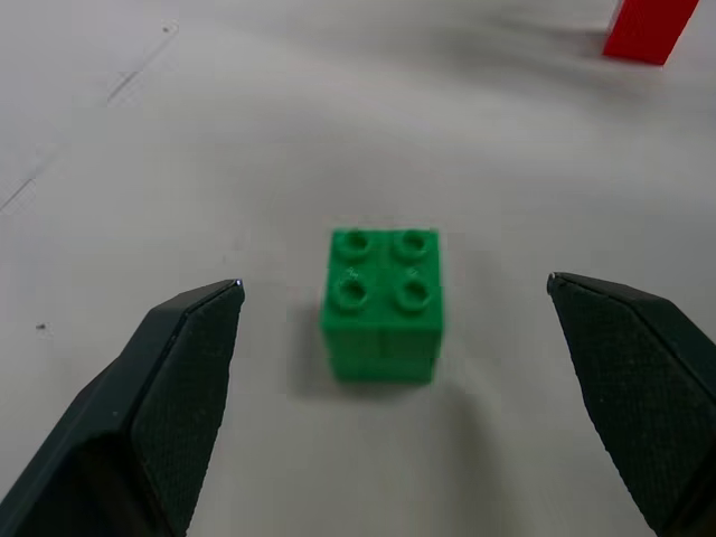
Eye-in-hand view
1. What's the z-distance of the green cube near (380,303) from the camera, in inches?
4.6 inches
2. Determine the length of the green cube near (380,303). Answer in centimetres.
4.7 centimetres
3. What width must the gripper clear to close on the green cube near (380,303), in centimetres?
3.2 centimetres
